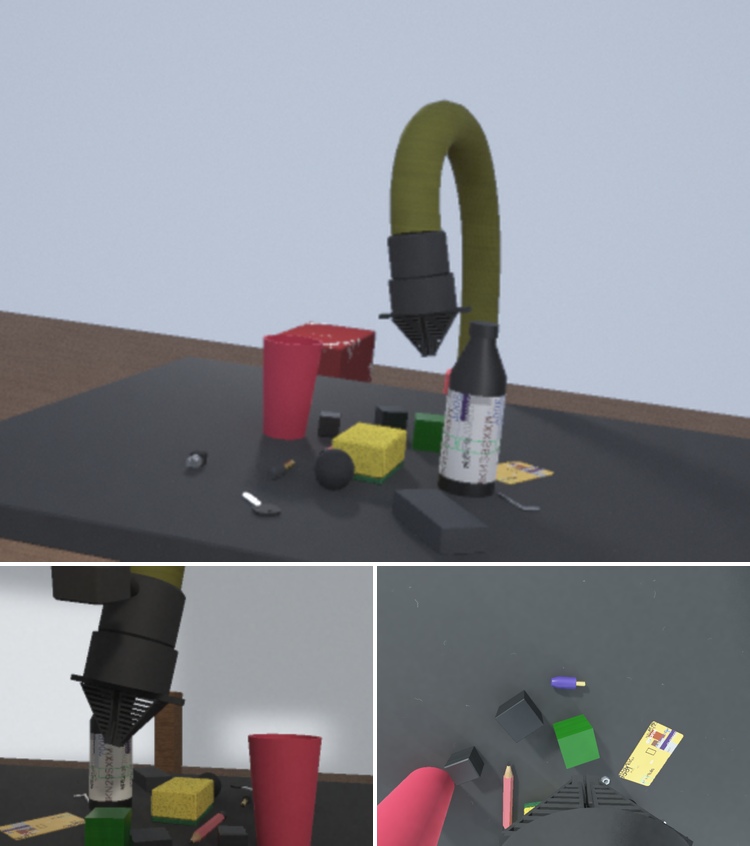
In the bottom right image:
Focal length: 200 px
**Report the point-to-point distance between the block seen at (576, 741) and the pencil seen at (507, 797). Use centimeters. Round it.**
approximately 11 cm

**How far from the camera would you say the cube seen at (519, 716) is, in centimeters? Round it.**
approximately 18 cm

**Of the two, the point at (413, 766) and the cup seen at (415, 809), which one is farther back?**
the point at (413, 766)

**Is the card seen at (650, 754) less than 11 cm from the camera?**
no

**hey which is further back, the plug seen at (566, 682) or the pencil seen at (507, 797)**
the pencil

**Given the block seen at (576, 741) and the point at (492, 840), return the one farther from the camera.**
the point at (492, 840)

